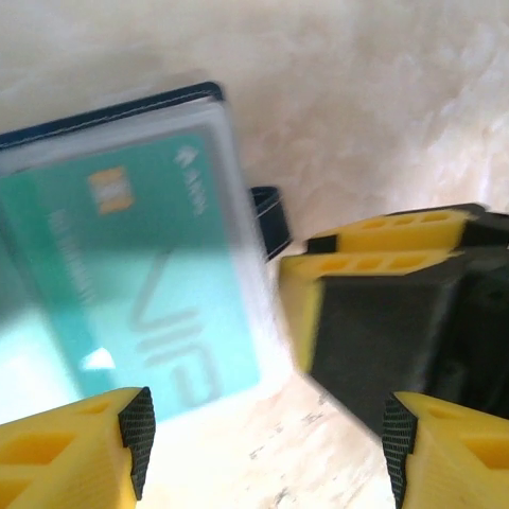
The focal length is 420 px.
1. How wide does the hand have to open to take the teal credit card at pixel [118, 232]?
Just about 5.5 centimeters.
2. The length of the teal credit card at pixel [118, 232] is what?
Maybe 8.3 centimeters.
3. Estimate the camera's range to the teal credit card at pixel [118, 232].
About 11.4 centimeters.
